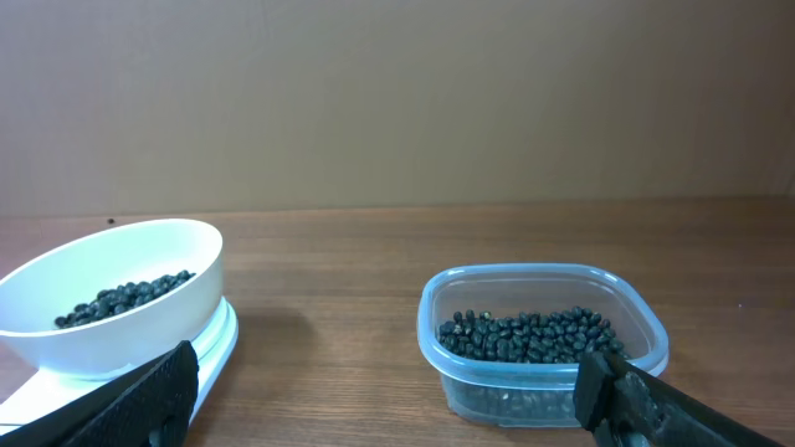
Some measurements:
1. At what distance from the camera does the scale at <51, 390> appear, in inches?
12.3 in
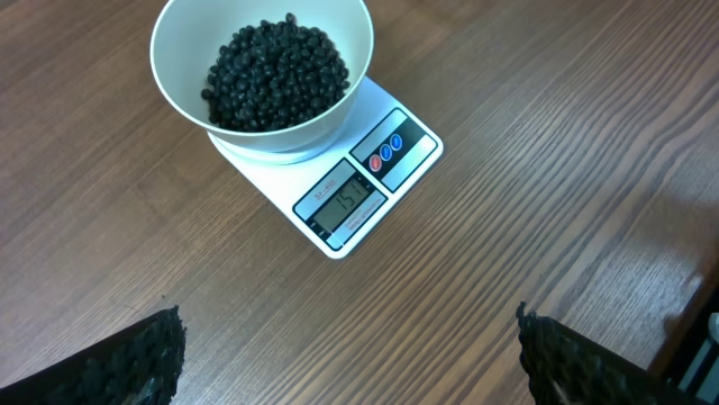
2. At what distance from the camera does the scale at <335, 183> appear, in inches?
12.8 in
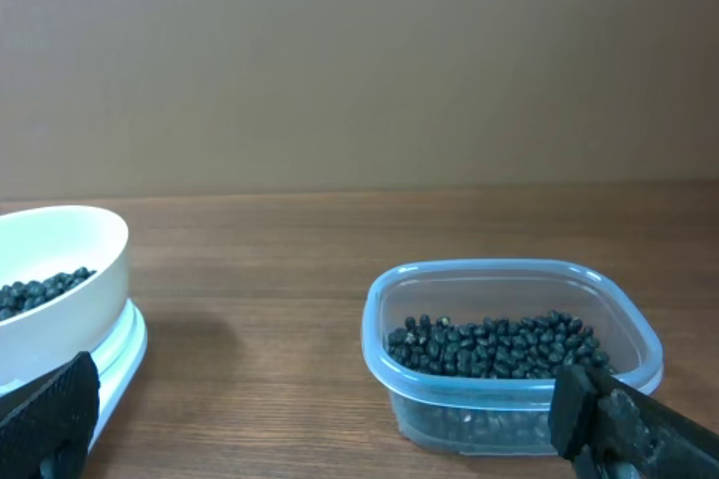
3. At what distance from the camera does the bowl at <29, 246> appear, in inches?
15.6 in
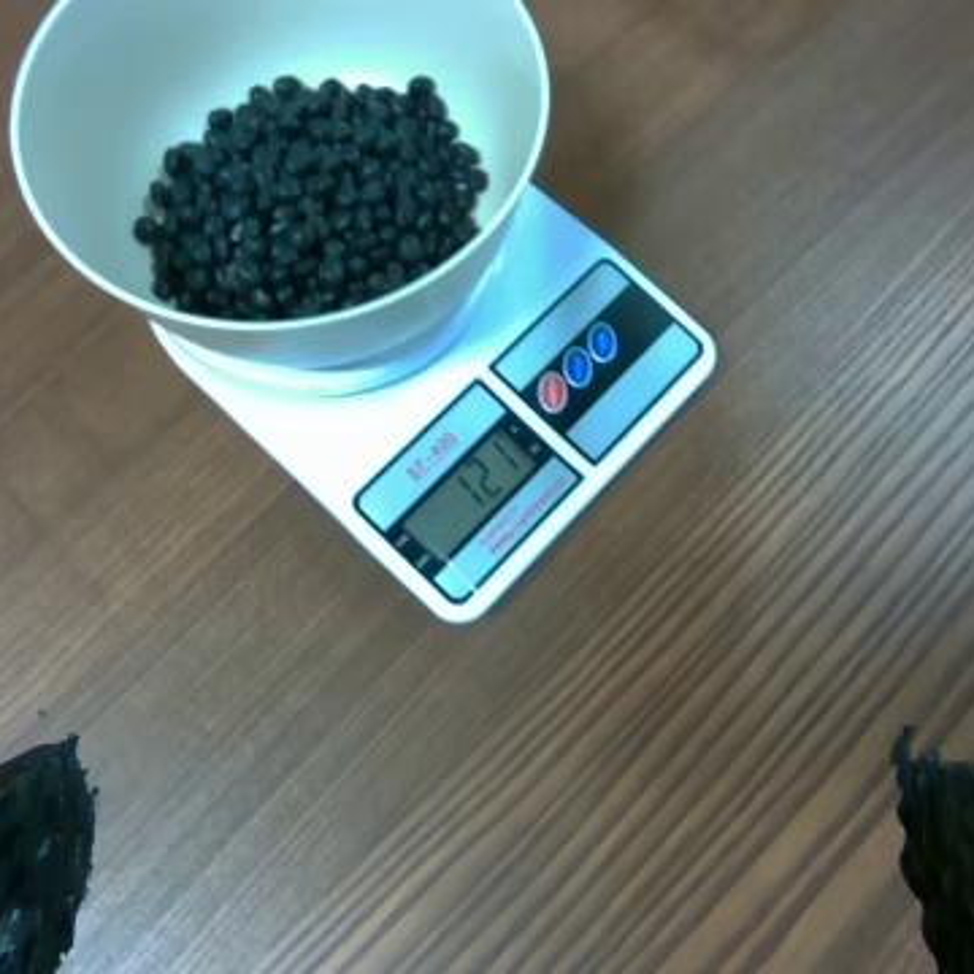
4. At what distance from the camera does the bowl at <139, 63> appear, in inches?
12.2 in
